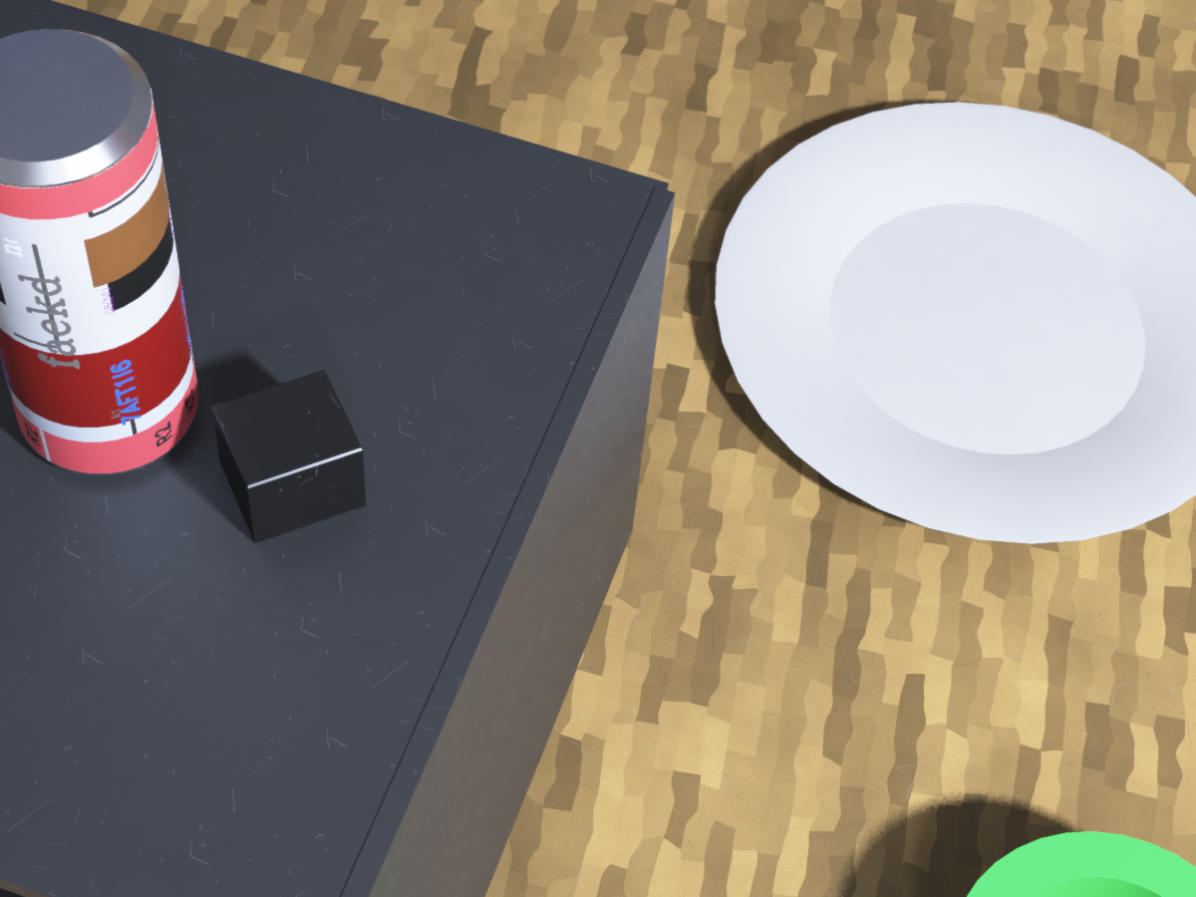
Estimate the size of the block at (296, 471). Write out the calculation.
True size ≈ 4.1 cm
Opposite edges: (268, 388), (313, 522)
Size in pixels = √((313 − 268)² + (522 − 388)²) = 141 px
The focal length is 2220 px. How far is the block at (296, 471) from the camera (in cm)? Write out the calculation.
Distance from the camera = focal length × true size / size in pixels = 2220 × 4.1 / 141 = 64.6 cm
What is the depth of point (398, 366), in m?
0.675
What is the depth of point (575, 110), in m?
1.015
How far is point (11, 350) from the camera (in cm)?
60.3
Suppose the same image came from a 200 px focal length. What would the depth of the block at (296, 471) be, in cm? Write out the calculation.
Distance from the camera = focal length × true size / size in pixels = 200 × 4.1 / 141 = 5.8 cm
